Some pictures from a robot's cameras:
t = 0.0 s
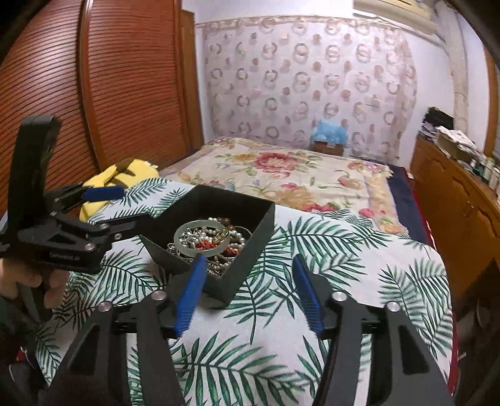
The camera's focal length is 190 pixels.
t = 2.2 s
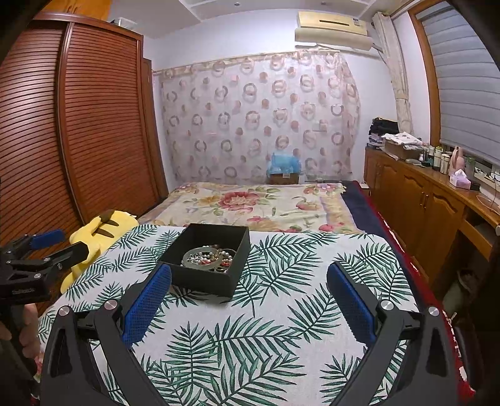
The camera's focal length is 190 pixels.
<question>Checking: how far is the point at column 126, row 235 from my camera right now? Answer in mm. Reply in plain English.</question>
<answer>The z-distance from the camera to the point at column 126, row 235 is 477 mm.</answer>
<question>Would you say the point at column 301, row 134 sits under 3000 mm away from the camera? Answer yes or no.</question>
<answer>yes</answer>
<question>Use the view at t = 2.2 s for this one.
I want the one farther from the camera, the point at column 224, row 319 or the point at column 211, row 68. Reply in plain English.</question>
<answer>Between the point at column 211, row 68 and the point at column 224, row 319, the one that lies farther from the camera is the point at column 211, row 68.</answer>
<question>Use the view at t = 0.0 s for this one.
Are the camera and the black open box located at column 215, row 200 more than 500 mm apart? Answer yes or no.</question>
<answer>no</answer>
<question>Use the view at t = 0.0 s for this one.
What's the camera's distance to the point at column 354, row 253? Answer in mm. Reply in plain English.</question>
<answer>From the lens, the point at column 354, row 253 is about 234 mm away.</answer>
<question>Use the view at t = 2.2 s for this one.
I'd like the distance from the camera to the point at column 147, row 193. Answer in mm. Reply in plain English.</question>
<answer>The distance between the lens and the point at column 147, row 193 is 1306 mm.</answer>
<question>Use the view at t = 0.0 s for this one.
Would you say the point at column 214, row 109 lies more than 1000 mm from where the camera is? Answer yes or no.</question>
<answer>yes</answer>
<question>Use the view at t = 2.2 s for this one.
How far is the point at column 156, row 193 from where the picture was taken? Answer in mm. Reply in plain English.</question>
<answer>From the lens, the point at column 156, row 193 is about 1408 mm away.</answer>
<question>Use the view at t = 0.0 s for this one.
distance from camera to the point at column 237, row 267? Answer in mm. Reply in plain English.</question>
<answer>The distance between the camera and the point at column 237, row 267 comes out to 184 mm.</answer>
